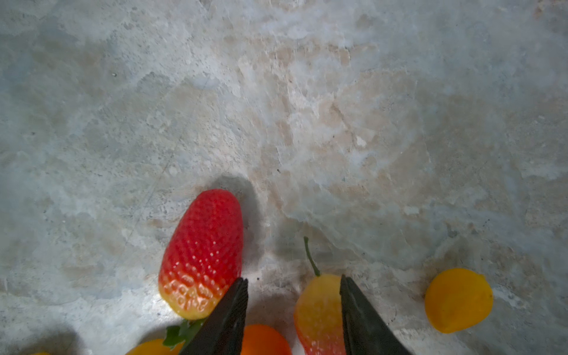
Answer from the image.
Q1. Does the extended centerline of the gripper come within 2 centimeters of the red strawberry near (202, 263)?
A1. No.

